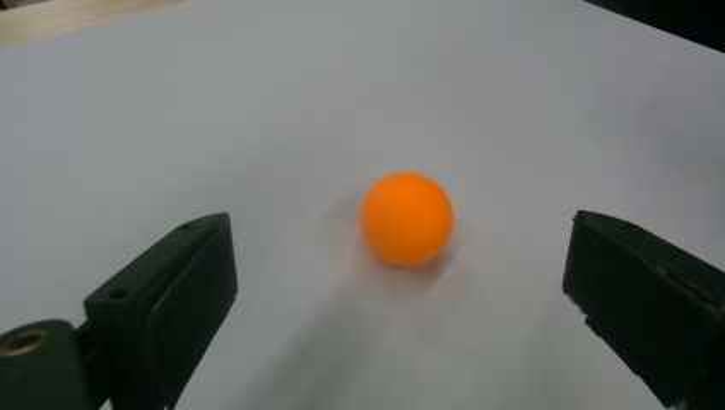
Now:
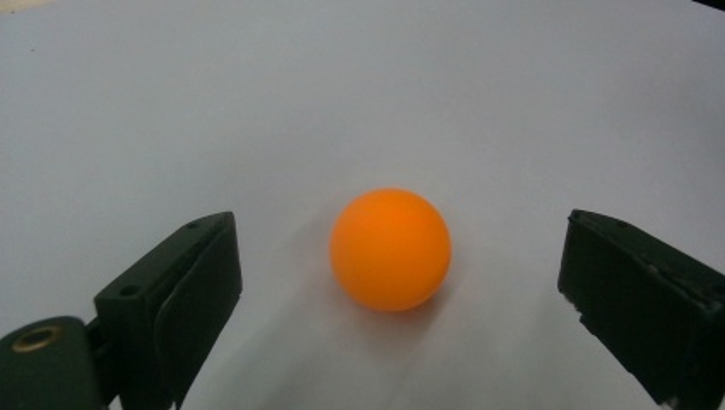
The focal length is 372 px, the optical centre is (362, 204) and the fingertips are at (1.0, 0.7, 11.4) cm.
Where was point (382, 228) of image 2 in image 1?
[401, 201]
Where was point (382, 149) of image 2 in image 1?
[395, 147]
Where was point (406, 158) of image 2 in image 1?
[415, 154]
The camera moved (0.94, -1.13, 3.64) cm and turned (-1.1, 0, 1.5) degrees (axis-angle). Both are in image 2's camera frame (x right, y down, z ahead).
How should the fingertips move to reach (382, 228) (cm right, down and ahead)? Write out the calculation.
Same point in image 1: (401, 201)
Lens distortion: small
Without the rotation = (401, 201) rotated by (1.1, 0, -1.5) degrees = (401, 193)
Parallax in y = 193 − 228 = -35 px
Pixels from centre = 193 − 204 = -11 px
Depth = (focal length × move down − pixels from centre × move ahead) ÷ parallax = (372 × (-1.13) − (-11) × 3.64) ÷ (-35) = (-420.36 − (-40.04)) ÷ (-35) = -380.32 ÷ (-35) = 10.9 cm
Right of the camera = (x − centre x) × depth ÷ focal length = (382 − 362) × 10.9 ÷ 372 = 0.6 cm
Down from the camera = (y − centre y) × depth ÷ focal length = (228 − 204) × 10.9 ÷ 372 = 0.7 cm
Offset = (right, down, depth) − fingertips = (0.6, 0.7, 10.9) − (1.0, 0.7, 11.4) = (-0.4, 0.0, -0.5) cm
If I closed now, would that point be between the fingertips? yes
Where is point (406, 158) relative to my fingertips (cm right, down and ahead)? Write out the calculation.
Same point in image 1: (415, 154)
Lens distortion: small, but the point shifts too little to triangulate reliably
Estimated depth ≈ 17.8 cm
Right of the camera = (x − centre x) × depth ÷ focal length = (406 − 362) × 17.8 ÷ 372 = 2.1 cm
Down from the camera = (y − centre y) × depth ÷ focal length = (158 − 204) × 17.8 ÷ 372 = -2.2 cm
Offset = (right, down, depth) − fingertips = (2.1, -2.2, 17.8) − (1.0, 0.7, 11.4) = (1.1, -2.9, 6.4) cm
If I closed now, would that point be between the fingertips? no
